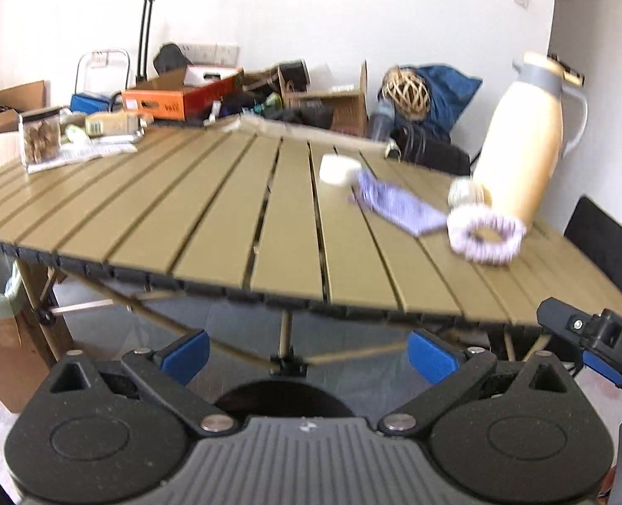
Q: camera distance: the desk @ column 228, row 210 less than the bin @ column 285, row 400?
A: Yes.
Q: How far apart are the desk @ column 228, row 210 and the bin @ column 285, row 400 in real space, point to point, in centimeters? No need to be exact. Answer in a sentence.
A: The estimated distance from the bin @ column 285, row 400 to the desk @ column 228, row 210 is 29 centimeters.
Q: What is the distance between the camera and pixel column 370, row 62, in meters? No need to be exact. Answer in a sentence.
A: Pixel column 370, row 62 lies at roughly 1.07 meters from the camera.
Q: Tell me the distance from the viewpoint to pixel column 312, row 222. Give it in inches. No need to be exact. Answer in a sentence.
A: Pixel column 312, row 222 appears at a camera distance of 13 inches.
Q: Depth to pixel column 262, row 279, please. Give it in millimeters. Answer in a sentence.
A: The z-distance from the camera to pixel column 262, row 279 is 235 millimeters.
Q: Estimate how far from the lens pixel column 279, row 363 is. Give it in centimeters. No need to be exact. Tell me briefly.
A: Pixel column 279, row 363 is at a depth of 39 centimeters.
